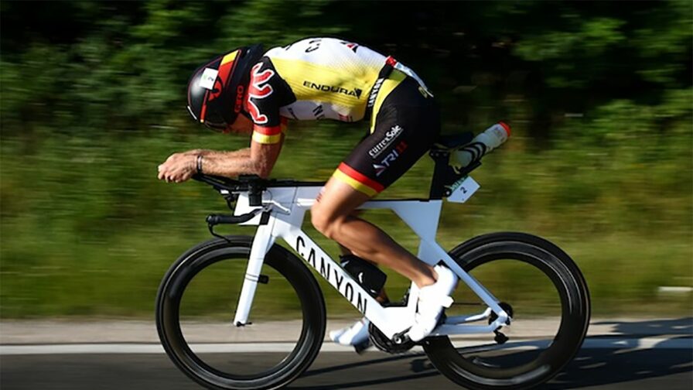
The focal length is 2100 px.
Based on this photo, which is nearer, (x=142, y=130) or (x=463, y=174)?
(x=463, y=174)

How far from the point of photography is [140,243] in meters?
14.2

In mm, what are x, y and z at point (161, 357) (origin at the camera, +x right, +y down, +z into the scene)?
(-941, 823, 10687)

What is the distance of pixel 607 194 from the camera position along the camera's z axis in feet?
50.7

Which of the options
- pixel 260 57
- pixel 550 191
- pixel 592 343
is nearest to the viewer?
pixel 260 57

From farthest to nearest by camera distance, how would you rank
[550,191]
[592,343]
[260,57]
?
[550,191] → [592,343] → [260,57]

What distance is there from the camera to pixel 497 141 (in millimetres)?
9641

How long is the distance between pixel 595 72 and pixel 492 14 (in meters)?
0.98

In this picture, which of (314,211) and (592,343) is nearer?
(314,211)

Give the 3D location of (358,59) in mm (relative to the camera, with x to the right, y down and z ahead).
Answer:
(52, -594, 9211)

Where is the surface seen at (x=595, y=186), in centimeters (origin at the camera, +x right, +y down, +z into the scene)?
(185, -7, 1565)

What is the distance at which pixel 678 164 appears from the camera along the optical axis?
16.2m

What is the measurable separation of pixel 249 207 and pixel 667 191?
21.9 ft

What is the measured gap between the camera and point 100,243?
1438cm

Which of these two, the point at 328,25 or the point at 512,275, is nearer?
the point at 512,275

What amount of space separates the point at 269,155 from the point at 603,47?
26.3ft

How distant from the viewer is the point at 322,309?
32.0ft

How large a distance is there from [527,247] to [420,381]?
3.13 feet

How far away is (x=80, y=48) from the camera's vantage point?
710 inches

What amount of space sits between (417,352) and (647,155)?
6052mm

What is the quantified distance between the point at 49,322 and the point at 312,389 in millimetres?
2485

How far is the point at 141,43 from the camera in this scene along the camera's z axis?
17562 mm

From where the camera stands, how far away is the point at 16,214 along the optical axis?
1527cm
